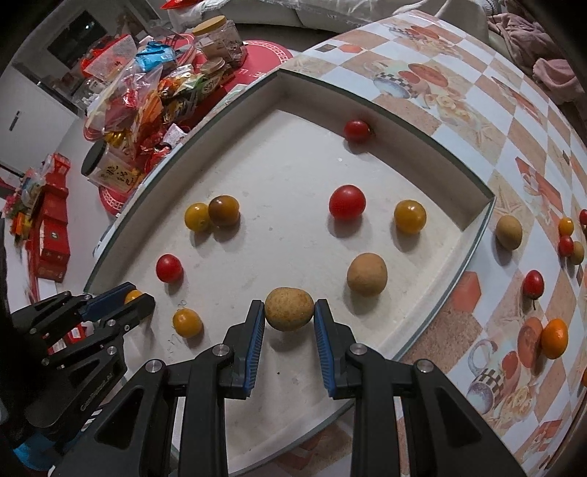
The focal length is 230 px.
depth check: the tan oval fruit seen at x=288, y=309 vs the shallow white tray seen at x=385, y=121, which is farther
the shallow white tray
Which one is deeper in the image, the small red tomato seen at x=356, y=130 or the yellow tomato seen at x=409, y=217?
the small red tomato
How far from the small red tomato seen at x=356, y=130 is the large red tomato seen at x=347, y=202? Report lengths in centimetres.
~7 cm
Estimate the true distance between the brown tomato seen at x=224, y=210 and the spot at x=261, y=308. Report lengths in centimetres.
~7 cm
distance camera the brown tomato seen at x=224, y=210
Report lengths in centimetres.
~15 cm
distance from camera to the large red tomato seen at x=347, y=202? Report lengths in centimetres.
~13 cm
Could you estimate how far the spot at x=261, y=308 is from the camera? Report lengths in centimetres.
~11 cm
How far away does the spot at x=419, y=347 sit from the point where this was shot? Report lengths in centimetres.
~13 cm
